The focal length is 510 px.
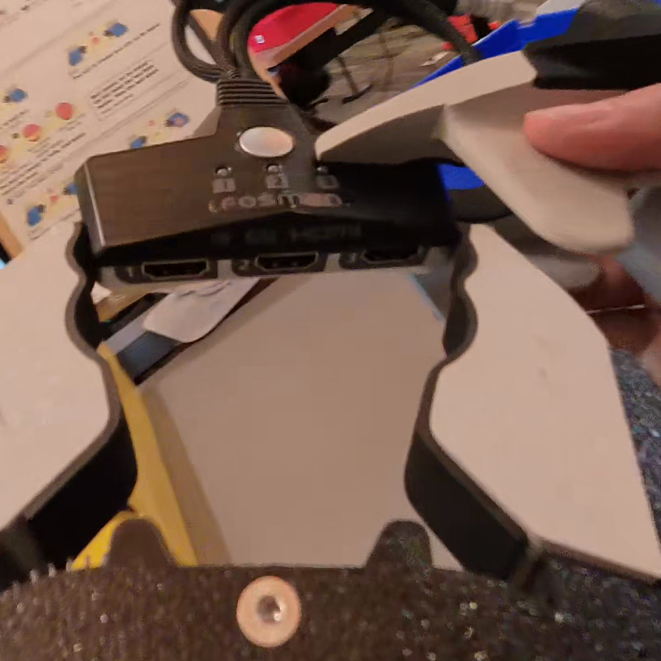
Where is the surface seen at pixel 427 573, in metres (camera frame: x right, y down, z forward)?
(0.009, 0.024, 0.057)

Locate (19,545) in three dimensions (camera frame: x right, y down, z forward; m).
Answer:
(-0.037, 0.025, 0.060)

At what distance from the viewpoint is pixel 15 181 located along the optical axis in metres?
0.497

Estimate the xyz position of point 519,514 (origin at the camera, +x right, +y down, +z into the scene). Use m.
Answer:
(0.022, 0.021, 0.068)

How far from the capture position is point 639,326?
0.166 metres

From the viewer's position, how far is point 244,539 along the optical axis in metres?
0.354

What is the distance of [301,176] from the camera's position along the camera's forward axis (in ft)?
0.413

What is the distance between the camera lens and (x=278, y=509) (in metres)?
0.357

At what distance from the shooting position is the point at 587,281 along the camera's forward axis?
0.166 m

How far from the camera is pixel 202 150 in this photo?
0.127 meters

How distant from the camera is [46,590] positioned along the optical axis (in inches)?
2.03

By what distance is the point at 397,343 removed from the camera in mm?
418

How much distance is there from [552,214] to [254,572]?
94 mm
